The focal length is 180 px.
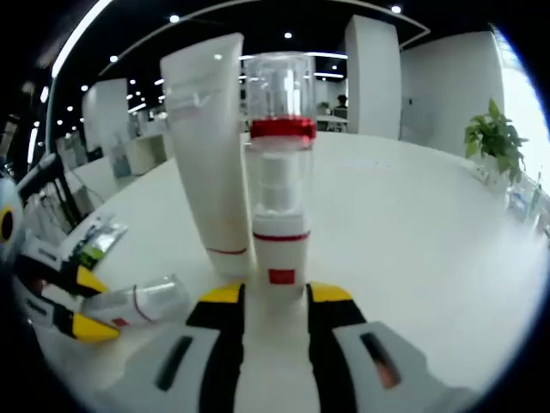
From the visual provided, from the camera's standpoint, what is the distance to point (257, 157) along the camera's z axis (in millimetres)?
76

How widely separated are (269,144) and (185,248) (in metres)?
0.169

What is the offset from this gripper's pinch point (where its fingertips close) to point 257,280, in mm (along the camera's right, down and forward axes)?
(-28, 12, 23)

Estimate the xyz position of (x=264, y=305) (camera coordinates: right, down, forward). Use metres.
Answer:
(-0.009, 0.081, 0.128)

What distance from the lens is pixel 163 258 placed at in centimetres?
16.8

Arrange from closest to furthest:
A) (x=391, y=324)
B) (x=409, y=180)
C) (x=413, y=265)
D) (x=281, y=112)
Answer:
(x=281, y=112)
(x=391, y=324)
(x=413, y=265)
(x=409, y=180)

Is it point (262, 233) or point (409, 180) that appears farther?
point (409, 180)

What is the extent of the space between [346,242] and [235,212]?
137mm

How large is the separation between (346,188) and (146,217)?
0.359m

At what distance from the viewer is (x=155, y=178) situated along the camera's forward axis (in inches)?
16.07

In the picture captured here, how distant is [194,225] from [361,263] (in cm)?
20.9

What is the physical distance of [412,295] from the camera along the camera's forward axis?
4.58 inches

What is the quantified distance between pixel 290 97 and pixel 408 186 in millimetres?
400

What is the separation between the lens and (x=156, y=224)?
22.7cm

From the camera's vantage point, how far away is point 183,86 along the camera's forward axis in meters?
0.072

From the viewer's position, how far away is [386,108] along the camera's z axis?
5.901 ft

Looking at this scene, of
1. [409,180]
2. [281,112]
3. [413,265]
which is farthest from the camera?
[409,180]

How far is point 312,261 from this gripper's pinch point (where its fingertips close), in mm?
49

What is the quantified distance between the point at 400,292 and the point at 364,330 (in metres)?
0.110

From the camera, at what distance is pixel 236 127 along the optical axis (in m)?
0.095

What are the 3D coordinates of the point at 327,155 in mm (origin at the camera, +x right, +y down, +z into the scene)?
(162, -154, 533)

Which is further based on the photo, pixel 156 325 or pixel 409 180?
pixel 409 180

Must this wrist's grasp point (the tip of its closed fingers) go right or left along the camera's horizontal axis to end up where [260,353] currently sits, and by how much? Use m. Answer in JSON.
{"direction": "left", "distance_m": 0.022}

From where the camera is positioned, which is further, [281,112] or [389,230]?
[389,230]

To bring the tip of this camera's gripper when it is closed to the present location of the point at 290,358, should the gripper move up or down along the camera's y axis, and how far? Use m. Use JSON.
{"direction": "down", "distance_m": 0.049}

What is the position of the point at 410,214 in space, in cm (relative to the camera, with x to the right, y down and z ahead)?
(22.0, 1.7, 23.4)

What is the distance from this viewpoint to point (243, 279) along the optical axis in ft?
0.490
